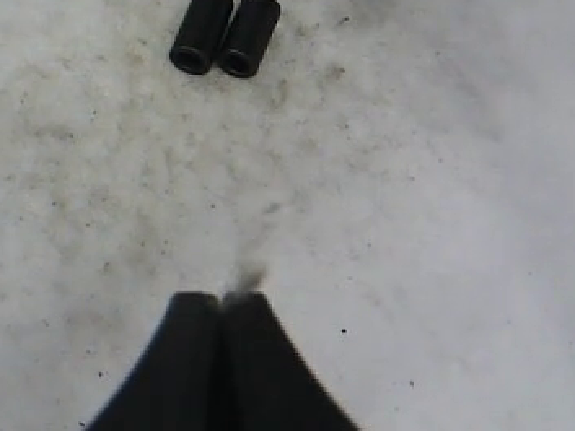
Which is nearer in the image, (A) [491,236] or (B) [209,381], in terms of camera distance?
(B) [209,381]

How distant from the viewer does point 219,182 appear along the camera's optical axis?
31.2cm

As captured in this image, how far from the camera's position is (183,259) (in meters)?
0.296

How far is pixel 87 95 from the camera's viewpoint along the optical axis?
0.301m

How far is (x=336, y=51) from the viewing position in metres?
0.353

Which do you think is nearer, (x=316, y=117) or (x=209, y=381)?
(x=209, y=381)

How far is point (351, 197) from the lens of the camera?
332 millimetres

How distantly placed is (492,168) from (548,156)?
0.031 metres

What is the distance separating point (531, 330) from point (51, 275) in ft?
0.632

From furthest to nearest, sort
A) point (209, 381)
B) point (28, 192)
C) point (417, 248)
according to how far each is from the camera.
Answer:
1. point (417, 248)
2. point (28, 192)
3. point (209, 381)

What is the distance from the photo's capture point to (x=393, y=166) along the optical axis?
0.345 meters

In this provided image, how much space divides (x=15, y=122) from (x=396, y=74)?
0.169m

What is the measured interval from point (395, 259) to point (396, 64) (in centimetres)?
9.1

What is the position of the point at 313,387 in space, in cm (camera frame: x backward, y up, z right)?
(-9.2, -1.9, 0.3)

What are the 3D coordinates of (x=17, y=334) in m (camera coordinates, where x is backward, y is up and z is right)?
(-0.266, -0.040, -0.090)

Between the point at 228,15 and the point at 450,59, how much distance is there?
0.112 metres

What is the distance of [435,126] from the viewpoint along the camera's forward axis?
0.360 meters

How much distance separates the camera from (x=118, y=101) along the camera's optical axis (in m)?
0.305

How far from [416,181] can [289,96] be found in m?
0.064

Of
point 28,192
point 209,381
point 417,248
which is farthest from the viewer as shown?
point 417,248

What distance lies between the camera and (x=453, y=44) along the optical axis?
1.246ft

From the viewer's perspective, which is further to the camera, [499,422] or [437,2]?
[437,2]

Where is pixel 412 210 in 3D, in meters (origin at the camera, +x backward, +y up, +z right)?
(-0.342, 0.002, 0.051)
